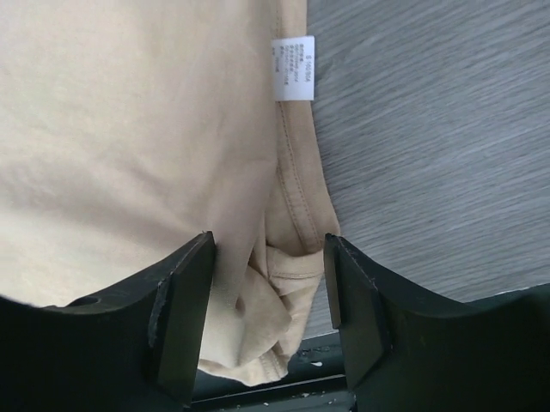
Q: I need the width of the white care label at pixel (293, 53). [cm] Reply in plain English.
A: To grasp the white care label at pixel (293, 53), the gripper must open about 2 centimeters.
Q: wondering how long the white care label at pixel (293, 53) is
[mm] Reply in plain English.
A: Physically, the white care label at pixel (293, 53) is about 30 millimeters in length.
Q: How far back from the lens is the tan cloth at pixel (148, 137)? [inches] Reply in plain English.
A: Measured from the camera, the tan cloth at pixel (148, 137) is 7 inches away.
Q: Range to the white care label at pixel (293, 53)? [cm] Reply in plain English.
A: From the lens, the white care label at pixel (293, 53) is about 17 centimeters away.
